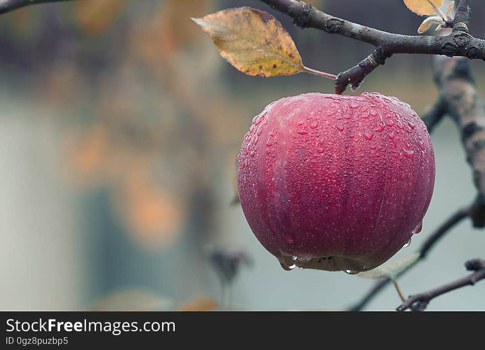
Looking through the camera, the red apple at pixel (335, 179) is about 35.0 cm away.
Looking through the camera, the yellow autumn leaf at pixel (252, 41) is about 36.0 cm away.
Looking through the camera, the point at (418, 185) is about 36.2 cm away.
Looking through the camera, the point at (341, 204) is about 35.4 cm away.
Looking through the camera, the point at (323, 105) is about 35.9 cm away.
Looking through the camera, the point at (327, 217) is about 35.4 cm away.
